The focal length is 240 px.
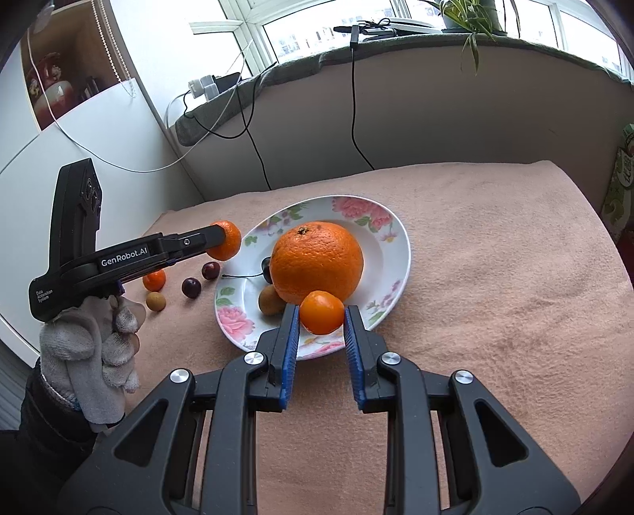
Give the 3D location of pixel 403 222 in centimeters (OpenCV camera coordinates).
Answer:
(8.8, -2.9, 24.3)

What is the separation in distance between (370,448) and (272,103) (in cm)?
52.8

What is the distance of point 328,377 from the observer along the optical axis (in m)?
0.15

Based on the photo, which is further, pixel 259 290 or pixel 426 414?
pixel 259 290

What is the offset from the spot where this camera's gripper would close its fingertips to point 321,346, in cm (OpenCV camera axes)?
(0.1, 2.5, 1.8)

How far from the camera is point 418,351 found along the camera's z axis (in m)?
0.14

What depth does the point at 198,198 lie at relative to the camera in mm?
663

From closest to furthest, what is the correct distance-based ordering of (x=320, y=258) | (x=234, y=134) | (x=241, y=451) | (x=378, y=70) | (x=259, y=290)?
(x=241, y=451) < (x=320, y=258) < (x=259, y=290) < (x=378, y=70) < (x=234, y=134)

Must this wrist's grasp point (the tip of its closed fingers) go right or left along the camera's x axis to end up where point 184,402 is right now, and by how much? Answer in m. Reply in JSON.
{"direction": "left", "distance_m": 0.041}

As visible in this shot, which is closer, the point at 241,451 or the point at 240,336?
the point at 241,451

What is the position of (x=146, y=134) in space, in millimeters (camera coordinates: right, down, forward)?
(-452, -305, 470)

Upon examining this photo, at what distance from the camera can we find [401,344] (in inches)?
6.06

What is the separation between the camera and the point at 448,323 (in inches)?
6.00

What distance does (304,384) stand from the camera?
0.507 feet

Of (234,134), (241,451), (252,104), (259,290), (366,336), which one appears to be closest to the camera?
(241,451)

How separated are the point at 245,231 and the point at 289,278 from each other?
0.19 meters

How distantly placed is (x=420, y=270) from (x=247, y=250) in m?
0.17

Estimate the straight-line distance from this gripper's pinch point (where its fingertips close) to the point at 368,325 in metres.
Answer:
0.04

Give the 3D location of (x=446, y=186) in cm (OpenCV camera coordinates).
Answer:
(15.5, -7.7, 26.0)

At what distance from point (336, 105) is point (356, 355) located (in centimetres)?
43.6

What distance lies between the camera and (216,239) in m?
0.20

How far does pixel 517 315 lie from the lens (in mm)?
130

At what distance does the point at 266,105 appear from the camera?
42.1 cm

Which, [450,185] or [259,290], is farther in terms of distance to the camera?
[450,185]

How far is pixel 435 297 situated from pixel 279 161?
1.454ft

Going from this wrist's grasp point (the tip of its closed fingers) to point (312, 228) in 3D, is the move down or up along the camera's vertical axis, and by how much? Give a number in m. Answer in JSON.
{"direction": "up", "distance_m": 0.052}

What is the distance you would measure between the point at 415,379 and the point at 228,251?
0.19 meters
